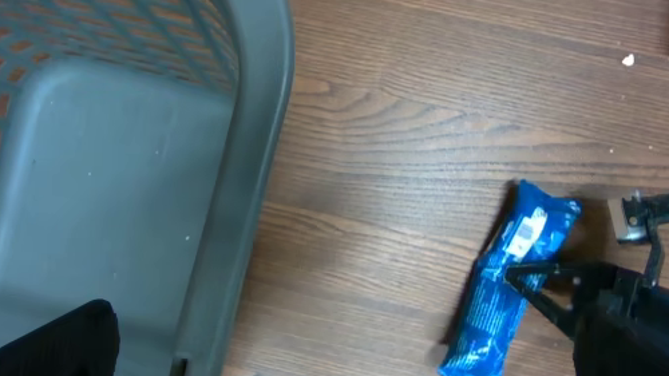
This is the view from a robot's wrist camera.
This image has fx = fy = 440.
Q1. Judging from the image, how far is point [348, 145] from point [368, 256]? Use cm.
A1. 10.8

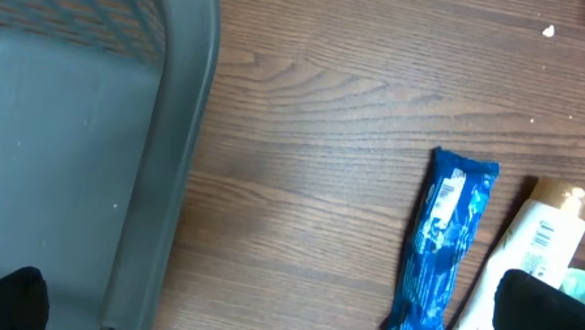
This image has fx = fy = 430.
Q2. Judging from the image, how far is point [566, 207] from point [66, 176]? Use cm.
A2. 45.9

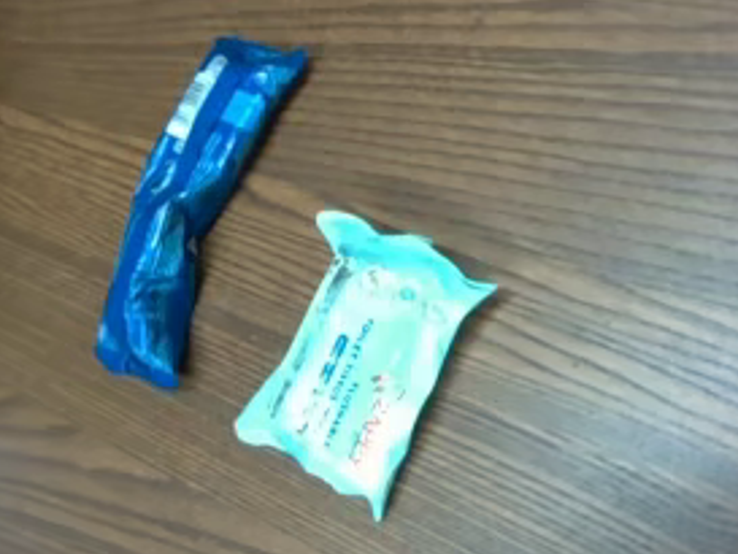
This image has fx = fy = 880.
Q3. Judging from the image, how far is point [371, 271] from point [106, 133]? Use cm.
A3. 20.7

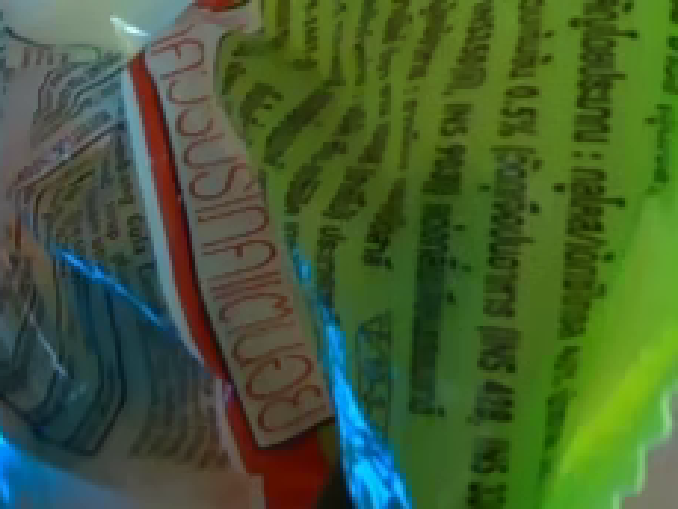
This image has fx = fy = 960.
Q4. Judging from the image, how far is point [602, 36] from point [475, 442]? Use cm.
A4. 3.2

